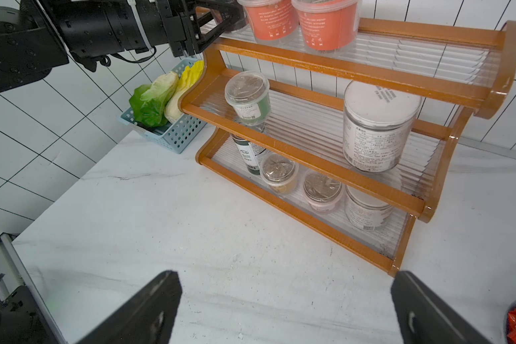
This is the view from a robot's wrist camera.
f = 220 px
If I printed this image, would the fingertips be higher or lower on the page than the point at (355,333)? higher
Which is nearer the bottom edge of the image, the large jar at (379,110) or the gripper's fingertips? the gripper's fingertips
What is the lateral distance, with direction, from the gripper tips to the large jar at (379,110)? 10.4 centimeters to the right
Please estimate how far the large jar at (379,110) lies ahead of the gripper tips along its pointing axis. 18.4 centimeters
